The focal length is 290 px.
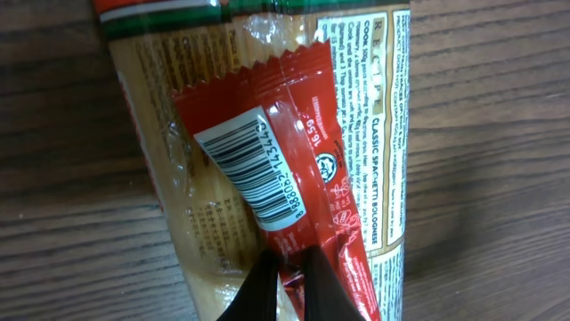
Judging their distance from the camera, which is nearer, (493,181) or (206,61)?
(206,61)

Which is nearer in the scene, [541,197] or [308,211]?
[308,211]

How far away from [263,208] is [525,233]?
0.639ft

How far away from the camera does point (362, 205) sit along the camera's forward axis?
3.51 inches

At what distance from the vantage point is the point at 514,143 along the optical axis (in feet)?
0.502

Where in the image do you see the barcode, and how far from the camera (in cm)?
(258,174), 7.2 cm

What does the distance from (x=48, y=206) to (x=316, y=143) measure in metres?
0.089

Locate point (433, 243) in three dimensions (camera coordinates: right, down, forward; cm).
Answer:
(8.1, 4.5, 15.8)

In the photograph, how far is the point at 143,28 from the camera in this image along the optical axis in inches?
2.45

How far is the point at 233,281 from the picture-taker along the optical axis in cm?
8.9

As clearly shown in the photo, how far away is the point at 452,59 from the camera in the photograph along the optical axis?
0.406ft

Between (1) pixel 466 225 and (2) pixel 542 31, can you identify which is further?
(1) pixel 466 225

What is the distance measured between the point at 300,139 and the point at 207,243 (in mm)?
41

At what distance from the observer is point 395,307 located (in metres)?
0.115

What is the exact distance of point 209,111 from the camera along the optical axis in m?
0.066

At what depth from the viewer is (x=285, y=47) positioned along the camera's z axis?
0.066 meters

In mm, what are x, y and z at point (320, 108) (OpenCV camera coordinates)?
(8, -13, 72)

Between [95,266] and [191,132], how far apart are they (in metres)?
0.074
